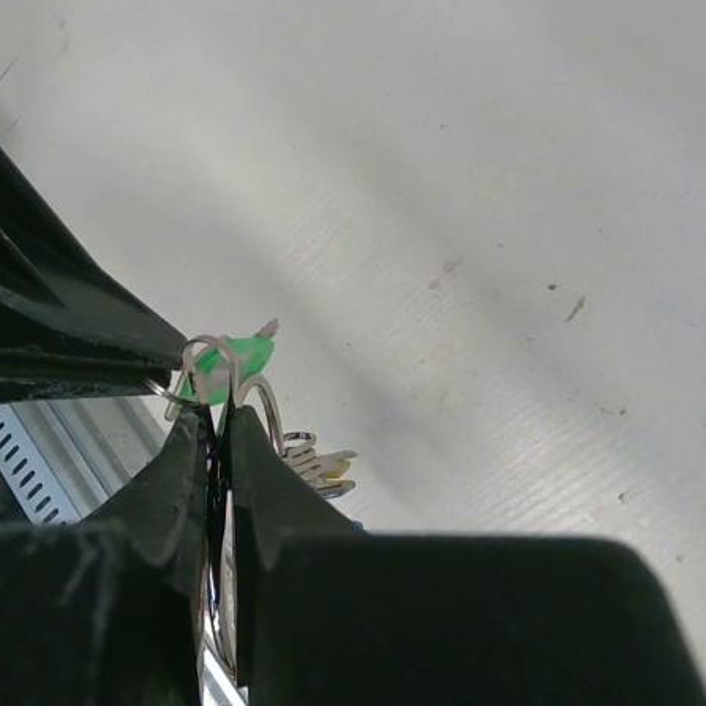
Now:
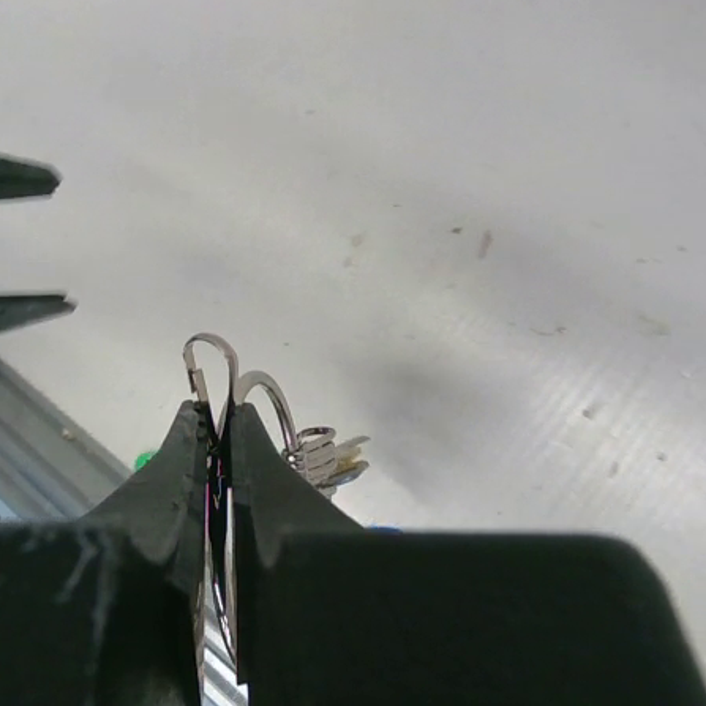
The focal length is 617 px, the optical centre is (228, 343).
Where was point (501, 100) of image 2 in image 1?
[637, 175]
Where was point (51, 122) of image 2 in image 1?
[171, 50]
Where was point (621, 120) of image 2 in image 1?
out of view
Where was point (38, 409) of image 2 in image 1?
hidden
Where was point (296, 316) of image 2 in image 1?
[366, 320]
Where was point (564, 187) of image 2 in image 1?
[671, 278]
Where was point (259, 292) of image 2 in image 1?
[337, 286]
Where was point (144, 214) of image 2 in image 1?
[242, 173]
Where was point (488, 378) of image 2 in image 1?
[538, 435]
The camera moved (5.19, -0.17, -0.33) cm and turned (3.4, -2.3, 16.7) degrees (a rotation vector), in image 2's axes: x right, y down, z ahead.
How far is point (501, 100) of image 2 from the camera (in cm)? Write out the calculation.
In image 1: (637, 175)
Lens distortion: small
Without the rotation = (637, 175) rotated by (-3.4, 2.3, -16.7) degrees = (603, 96)
Parallax in x = 603 - 501 = 102 px
Pixels from centre = 603 - 228 = 375 px
Depth = (focal length * move right - pixels from centre * move ahead) / parallax = (617 * 5.19 - 375 * (-0.33)) / 102 = (3202.23 - (-123.75)) / 102 = 3325.98 / 102 = 32.6 cm
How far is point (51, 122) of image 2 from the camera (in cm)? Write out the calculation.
In image 1: (171, 50)
Lens distortion: small
Without the rotation = (171, 50) rotated by (-3.4, 2.3, -16.7) degrees = (123, 119)
Parallax in x = 123 - 51 = 72 px
Pixels from centre = 123 - 228 = -105 px
Depth = (focal length * move right - pixels from centre * move ahead) / parallax = (617 * 5.19 - (-105) * (-0.33)) / 72 = (3202.23 - 34.65) / 72 = 3167.58 / 72 = 44.0 cm
